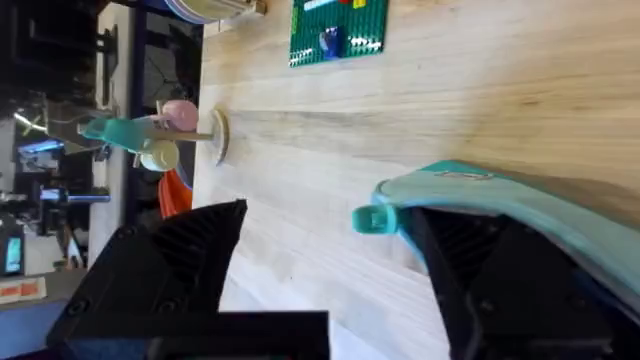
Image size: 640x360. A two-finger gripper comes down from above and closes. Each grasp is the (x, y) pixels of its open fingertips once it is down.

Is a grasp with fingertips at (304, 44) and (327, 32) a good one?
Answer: No

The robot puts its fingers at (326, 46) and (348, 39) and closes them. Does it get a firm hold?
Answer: Yes

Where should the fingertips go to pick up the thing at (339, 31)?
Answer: [[333, 79], [343, 6]]

